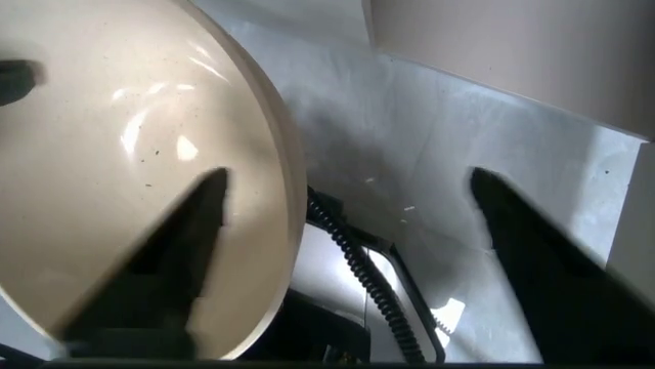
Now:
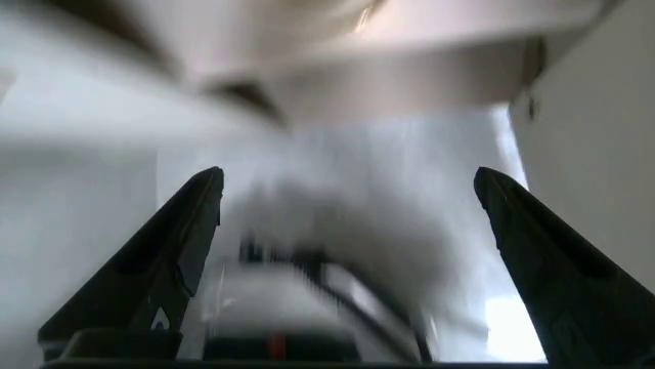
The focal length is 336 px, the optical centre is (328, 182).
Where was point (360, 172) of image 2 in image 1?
[419, 136]
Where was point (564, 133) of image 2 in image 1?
out of view
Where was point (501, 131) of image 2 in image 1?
[596, 159]
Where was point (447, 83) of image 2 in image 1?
[595, 81]
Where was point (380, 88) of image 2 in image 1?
[511, 50]
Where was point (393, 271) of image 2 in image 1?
[405, 254]
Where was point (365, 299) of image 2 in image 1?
[402, 298]
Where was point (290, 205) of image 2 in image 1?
[320, 138]
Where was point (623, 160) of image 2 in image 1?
out of view
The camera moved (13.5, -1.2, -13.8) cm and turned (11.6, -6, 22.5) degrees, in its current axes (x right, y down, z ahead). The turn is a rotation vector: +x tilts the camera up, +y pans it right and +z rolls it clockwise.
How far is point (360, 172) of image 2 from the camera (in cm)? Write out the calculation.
Match in image 1: (419, 136)
Lens distortion: small
Corrected for the turn = (419, 136) rotated by (-11.6, 6, -22.5) degrees = (443, 164)
Parallax in x = 443 - 360 = 83 px
Pixels from centre = 443 - 328 = 115 px
Depth = (focal length * move right - pixels from centre * move ahead) / parallax = (336 * 13.5 - 115 * (-13.8)) / 83 = (4536 - (-1587)) / 83 = 6123 / 83 = 73.8 cm
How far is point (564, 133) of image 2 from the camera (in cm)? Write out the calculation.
Match in image 1: out of view, so can't triangulate
Depth: about 36.7 cm
